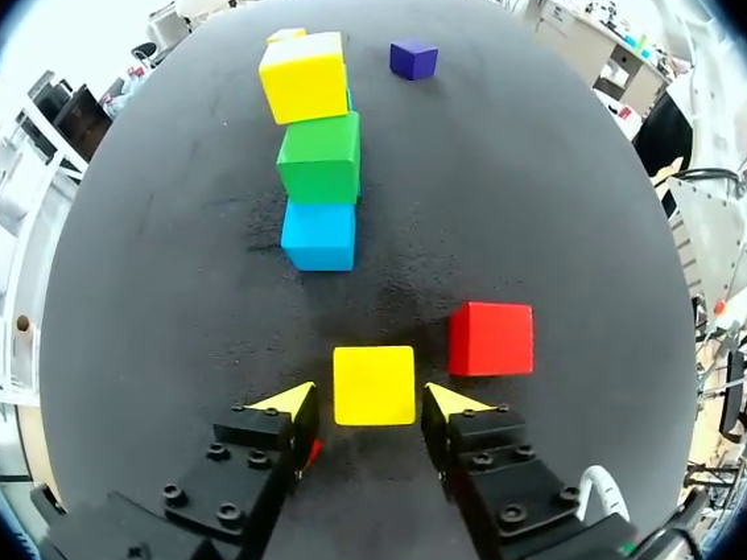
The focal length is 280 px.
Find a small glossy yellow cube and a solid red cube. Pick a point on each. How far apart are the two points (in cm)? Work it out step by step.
Small glossy yellow cube: at (374, 385), depth ≈ 9.8 cm
Solid red cube: at (491, 340), depth ≈ 10.7 cm
Offset across the image ≈ 5.1 cm
Depth offset = 10.7 - 9.8 = 0.9 cm
Straight-line distance = √(offset across the image² + depth offset²) = √(5.1² + 0.9²) = 5.2 cm
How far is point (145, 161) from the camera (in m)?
0.182
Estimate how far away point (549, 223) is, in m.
0.154
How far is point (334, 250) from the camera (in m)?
0.120
